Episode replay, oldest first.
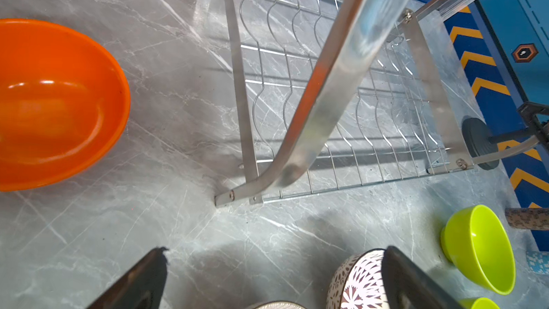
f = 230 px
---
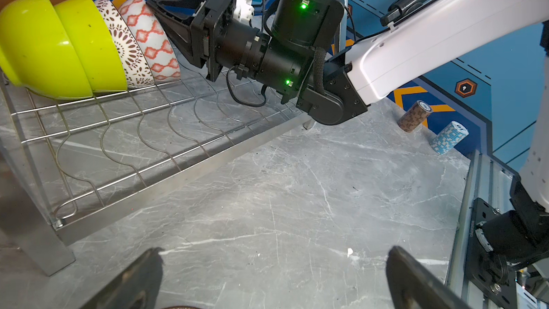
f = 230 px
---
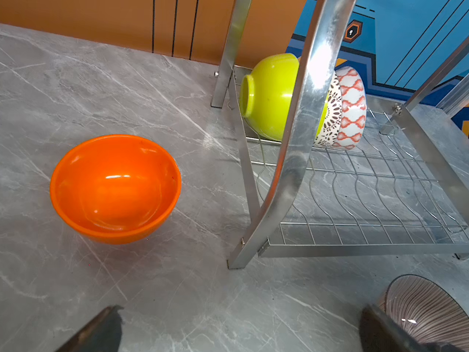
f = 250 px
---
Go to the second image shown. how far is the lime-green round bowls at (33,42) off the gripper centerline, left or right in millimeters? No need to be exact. 234mm to the left, roughly.
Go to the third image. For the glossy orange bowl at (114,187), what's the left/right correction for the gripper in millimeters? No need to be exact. Something like 136mm to the left.
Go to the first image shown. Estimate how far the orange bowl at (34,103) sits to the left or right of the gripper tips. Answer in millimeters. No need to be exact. 182mm to the left or so.
